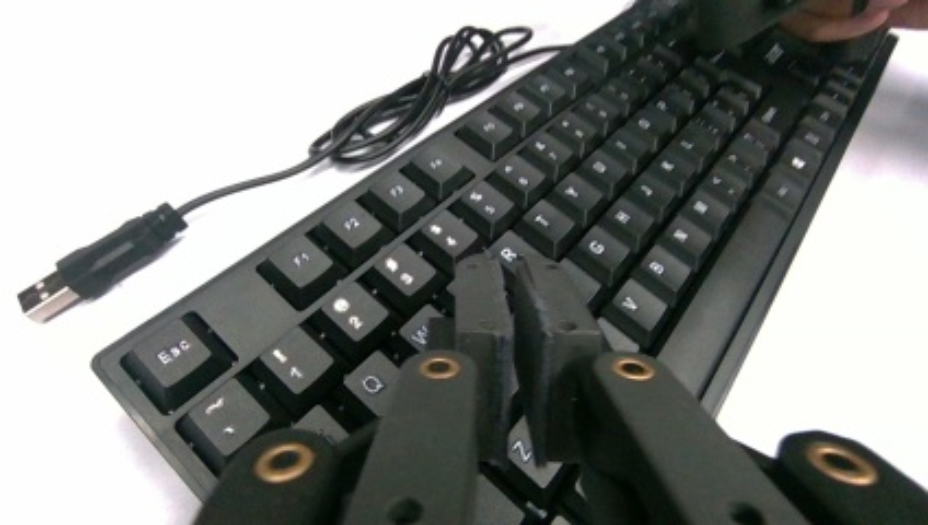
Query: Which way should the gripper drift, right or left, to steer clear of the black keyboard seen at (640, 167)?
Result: Left
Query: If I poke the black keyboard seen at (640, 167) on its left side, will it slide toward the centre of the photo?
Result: No
